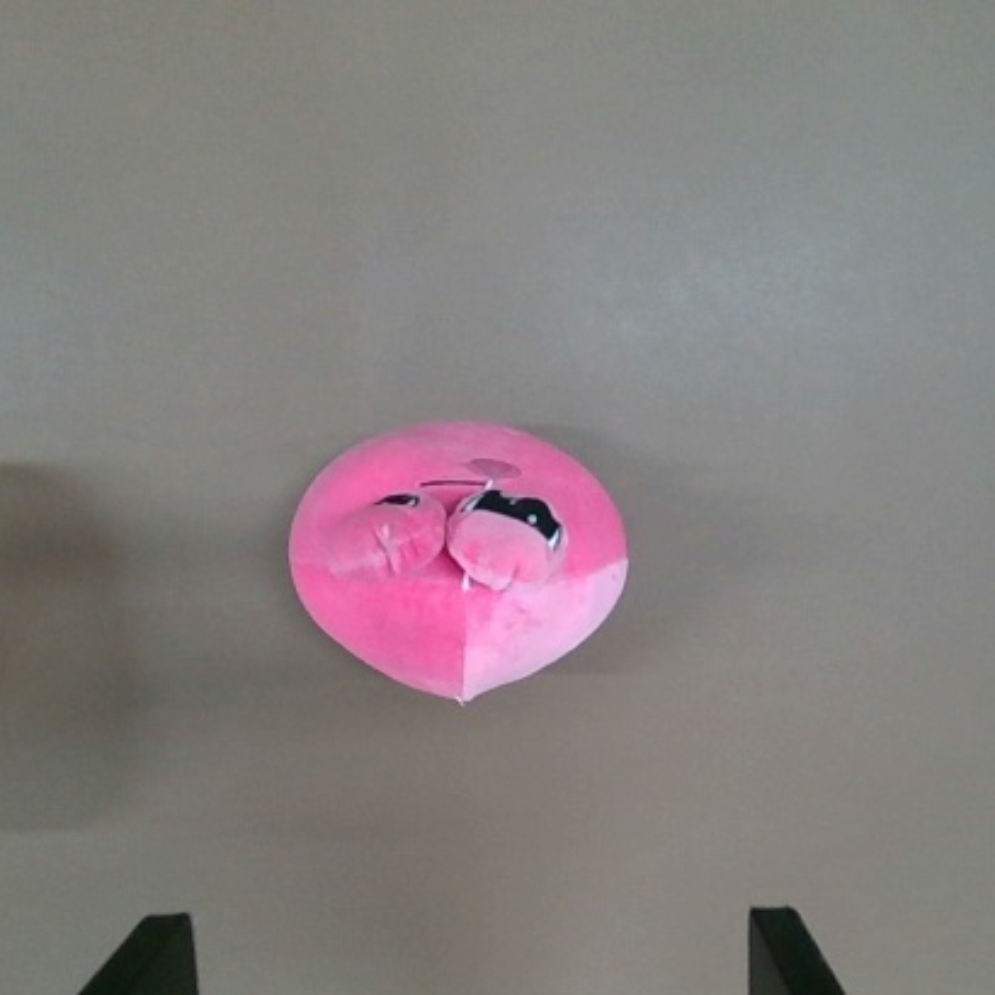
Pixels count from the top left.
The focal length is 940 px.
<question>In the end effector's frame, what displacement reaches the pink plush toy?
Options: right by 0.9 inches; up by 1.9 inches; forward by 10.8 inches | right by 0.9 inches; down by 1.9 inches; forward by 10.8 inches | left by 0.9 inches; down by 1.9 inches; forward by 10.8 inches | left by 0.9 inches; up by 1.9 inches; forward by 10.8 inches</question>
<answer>left by 0.9 inches; up by 1.9 inches; forward by 10.8 inches</answer>
